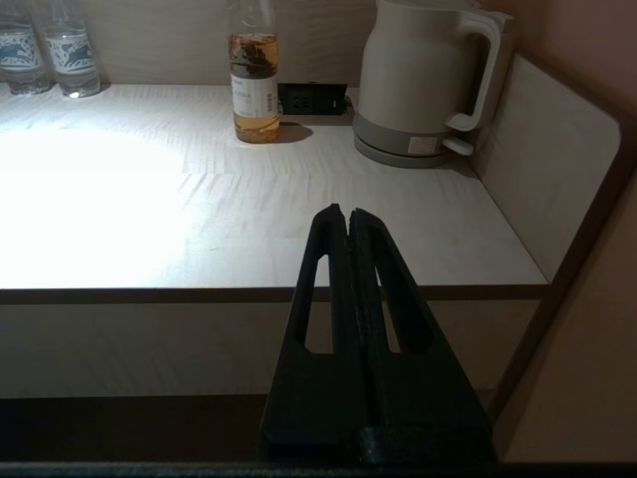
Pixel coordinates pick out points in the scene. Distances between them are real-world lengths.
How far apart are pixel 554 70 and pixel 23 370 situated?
1.952 ft

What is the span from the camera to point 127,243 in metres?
0.419

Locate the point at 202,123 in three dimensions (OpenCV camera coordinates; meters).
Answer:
(-0.175, -0.174, 0.643)

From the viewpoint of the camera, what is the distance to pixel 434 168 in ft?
1.830

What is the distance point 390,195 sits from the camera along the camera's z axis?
0.504 metres

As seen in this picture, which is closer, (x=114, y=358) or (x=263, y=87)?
(x=114, y=358)

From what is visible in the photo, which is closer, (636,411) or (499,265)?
(636,411)

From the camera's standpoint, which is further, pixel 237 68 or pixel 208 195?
pixel 237 68

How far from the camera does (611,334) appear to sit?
0.368m

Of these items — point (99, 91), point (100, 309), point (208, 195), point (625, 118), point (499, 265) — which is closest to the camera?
point (625, 118)

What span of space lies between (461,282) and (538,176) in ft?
0.427

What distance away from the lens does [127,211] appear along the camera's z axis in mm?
461

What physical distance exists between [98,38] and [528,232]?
0.728m

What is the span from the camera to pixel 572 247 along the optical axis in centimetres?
38.3

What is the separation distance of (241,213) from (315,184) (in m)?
0.103

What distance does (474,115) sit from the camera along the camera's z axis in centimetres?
48.7

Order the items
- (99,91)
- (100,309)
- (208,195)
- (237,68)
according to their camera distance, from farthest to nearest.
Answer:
(99,91), (237,68), (208,195), (100,309)

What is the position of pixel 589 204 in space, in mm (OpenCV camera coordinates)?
(225, -28, 354)

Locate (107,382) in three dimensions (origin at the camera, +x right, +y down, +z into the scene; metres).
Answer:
(-0.220, 0.150, 0.444)

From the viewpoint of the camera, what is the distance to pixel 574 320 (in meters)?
0.415

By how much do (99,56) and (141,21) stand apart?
0.100m

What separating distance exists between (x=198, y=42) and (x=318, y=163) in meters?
0.359

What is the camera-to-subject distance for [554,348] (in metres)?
0.446
